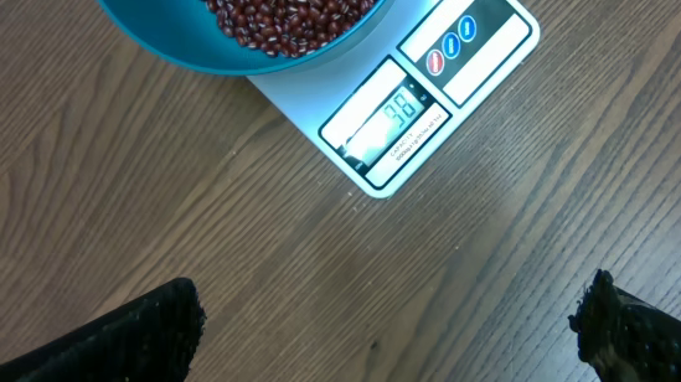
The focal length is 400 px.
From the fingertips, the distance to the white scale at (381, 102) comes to 17.4 cm.
